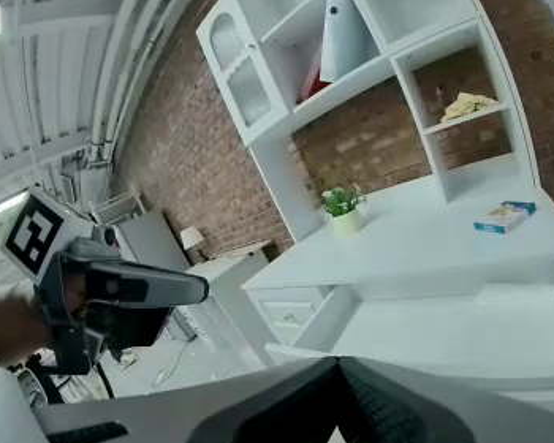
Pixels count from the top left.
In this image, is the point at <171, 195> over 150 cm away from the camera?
yes
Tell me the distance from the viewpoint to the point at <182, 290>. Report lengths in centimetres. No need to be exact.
22 cm
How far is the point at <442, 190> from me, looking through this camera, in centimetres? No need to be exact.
63 cm
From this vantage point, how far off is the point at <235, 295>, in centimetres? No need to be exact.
151 cm
